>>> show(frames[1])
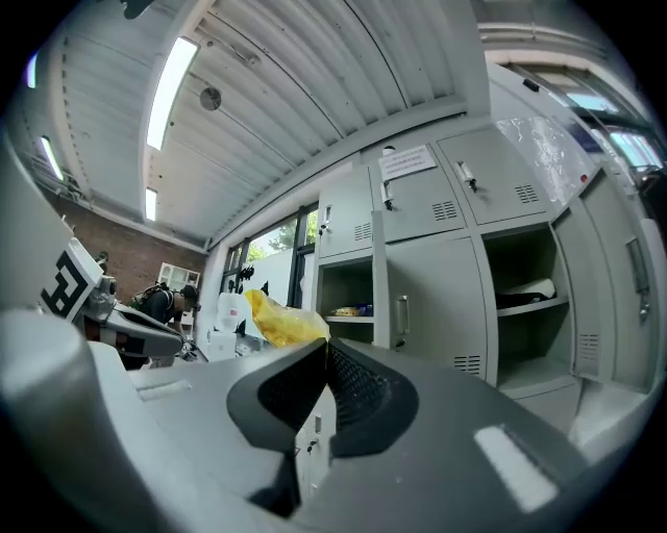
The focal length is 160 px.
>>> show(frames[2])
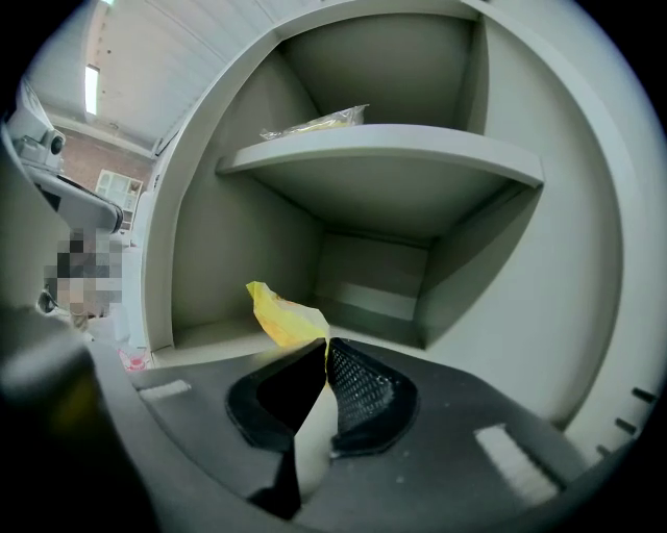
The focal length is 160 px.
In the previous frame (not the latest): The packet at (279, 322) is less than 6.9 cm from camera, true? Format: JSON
{"value": false}
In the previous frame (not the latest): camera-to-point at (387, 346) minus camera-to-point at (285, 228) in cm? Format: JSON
{"value_cm": -210}
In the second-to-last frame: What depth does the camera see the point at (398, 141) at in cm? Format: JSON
{"value_cm": 114}
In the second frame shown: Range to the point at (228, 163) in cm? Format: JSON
{"value_cm": 13}
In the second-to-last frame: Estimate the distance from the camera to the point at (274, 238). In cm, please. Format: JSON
{"value_cm": 242}
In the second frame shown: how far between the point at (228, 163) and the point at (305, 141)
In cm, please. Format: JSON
{"value_cm": 10}
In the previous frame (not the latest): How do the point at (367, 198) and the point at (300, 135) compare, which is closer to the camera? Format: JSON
{"value": "point at (367, 198)"}
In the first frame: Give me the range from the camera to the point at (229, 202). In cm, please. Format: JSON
{"value_cm": 239}
